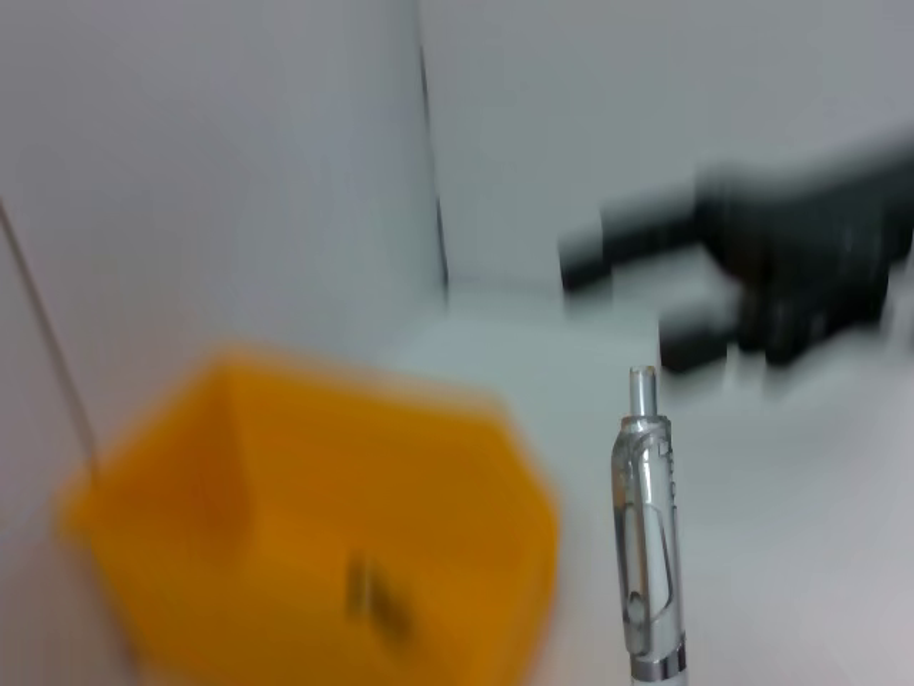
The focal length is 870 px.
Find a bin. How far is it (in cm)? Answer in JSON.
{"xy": [313, 536], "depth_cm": 55.7}
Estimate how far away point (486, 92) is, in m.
0.706
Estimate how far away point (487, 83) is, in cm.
70.2
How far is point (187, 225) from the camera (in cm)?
49.5
